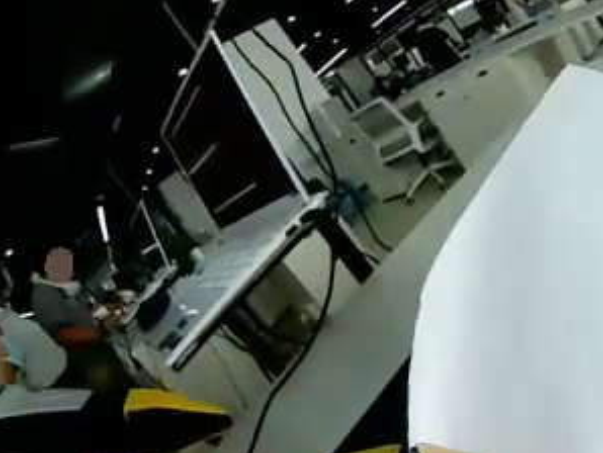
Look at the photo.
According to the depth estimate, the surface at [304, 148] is 4.37m from the camera.
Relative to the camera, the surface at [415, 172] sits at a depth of 3.27m.
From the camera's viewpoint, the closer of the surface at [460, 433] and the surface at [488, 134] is the surface at [460, 433].
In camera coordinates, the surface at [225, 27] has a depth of 4.35m.
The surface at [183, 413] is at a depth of 0.16m.
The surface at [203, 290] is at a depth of 0.54m.
